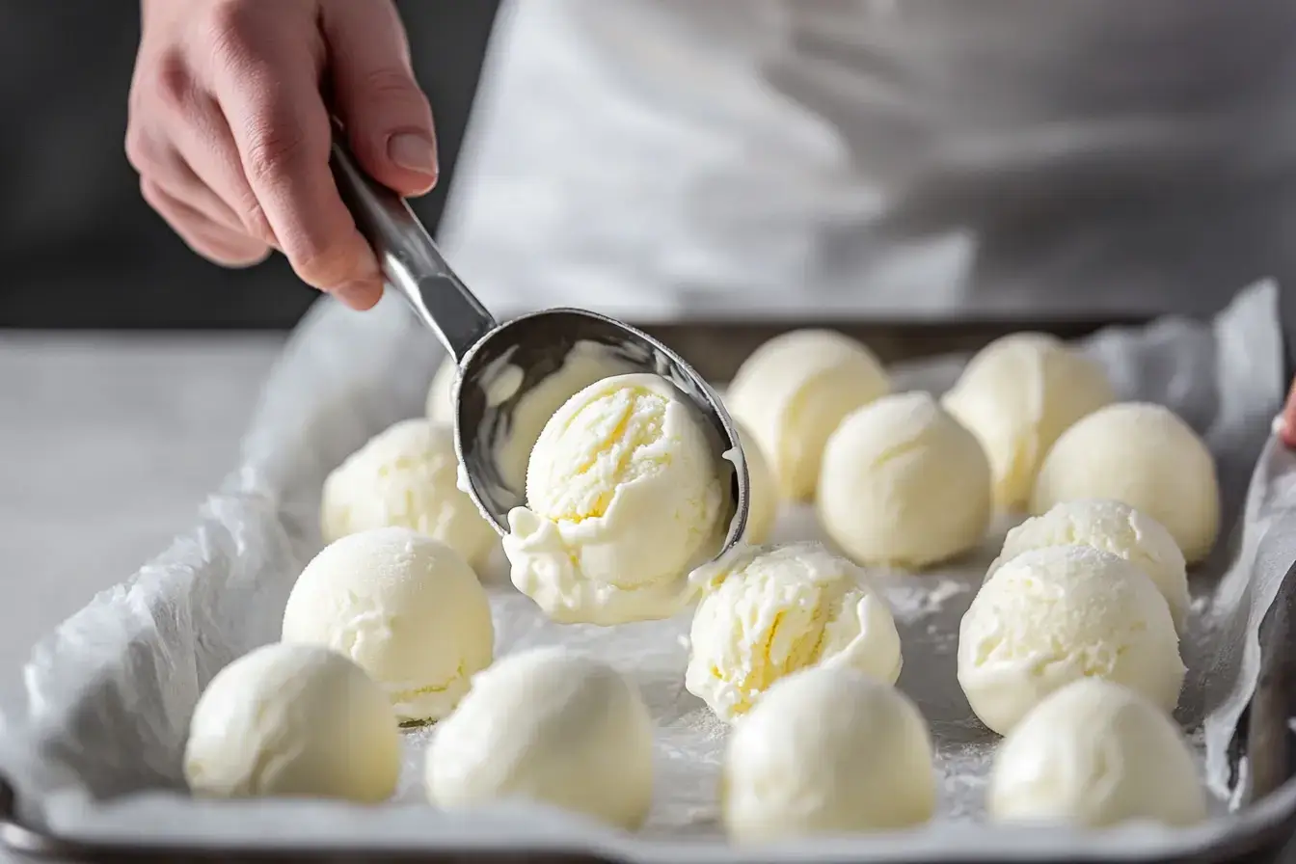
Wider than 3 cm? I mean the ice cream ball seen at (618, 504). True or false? true
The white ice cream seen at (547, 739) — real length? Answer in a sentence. In real life, the white ice cream seen at (547, 739) is about 4.6 cm long.
